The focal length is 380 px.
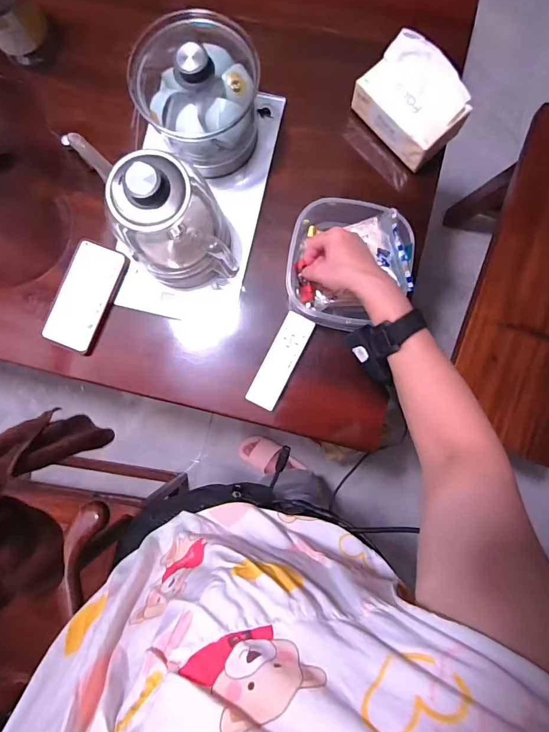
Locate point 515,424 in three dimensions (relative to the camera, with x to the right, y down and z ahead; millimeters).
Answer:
(544, 132, 844)

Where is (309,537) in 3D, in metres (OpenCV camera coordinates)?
(0.038, 0.183, 0.406)

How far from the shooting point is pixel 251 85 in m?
0.482

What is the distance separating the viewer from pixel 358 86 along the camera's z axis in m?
0.523

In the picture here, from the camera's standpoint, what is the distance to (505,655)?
16.5cm

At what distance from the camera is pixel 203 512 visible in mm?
426

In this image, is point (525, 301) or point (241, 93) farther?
point (525, 301)

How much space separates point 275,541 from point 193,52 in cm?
55.6

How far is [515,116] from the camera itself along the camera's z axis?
1.342m

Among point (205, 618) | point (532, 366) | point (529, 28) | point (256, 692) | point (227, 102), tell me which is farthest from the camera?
point (529, 28)

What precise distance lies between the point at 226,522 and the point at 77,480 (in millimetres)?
1213

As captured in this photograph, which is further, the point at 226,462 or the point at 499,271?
the point at 226,462

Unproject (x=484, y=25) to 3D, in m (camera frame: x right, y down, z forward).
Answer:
(0.729, -1.183, 1.285)

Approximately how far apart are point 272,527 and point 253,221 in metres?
0.429

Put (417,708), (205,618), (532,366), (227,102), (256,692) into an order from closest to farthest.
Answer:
1. (417,708)
2. (256,692)
3. (205,618)
4. (227,102)
5. (532,366)

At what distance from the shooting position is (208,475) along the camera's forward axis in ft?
4.265

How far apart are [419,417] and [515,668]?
0.234m

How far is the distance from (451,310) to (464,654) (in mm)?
1338

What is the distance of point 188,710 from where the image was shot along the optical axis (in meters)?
0.199

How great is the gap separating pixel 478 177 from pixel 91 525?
158.1cm

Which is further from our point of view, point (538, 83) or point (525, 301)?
point (538, 83)

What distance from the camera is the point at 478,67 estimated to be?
1328mm

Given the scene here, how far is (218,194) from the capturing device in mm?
583
